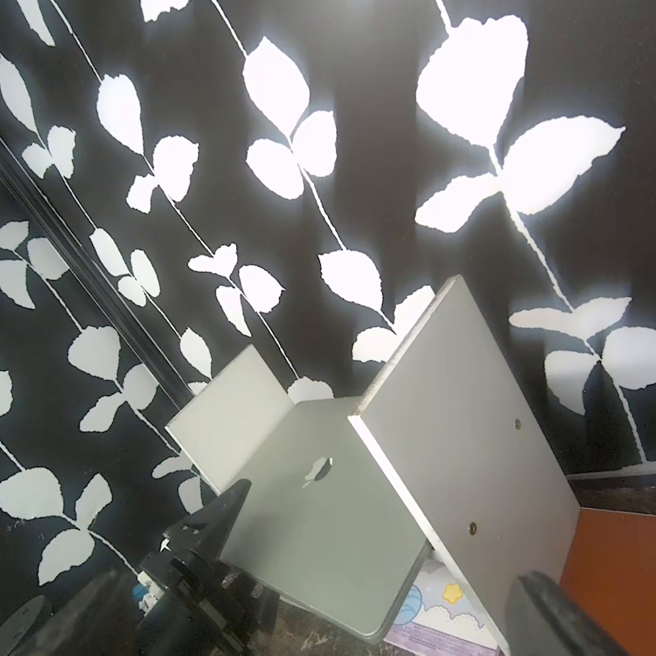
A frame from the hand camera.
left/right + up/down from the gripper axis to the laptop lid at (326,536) right 0.7 cm and down 19.7 cm
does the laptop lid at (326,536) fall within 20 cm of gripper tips no
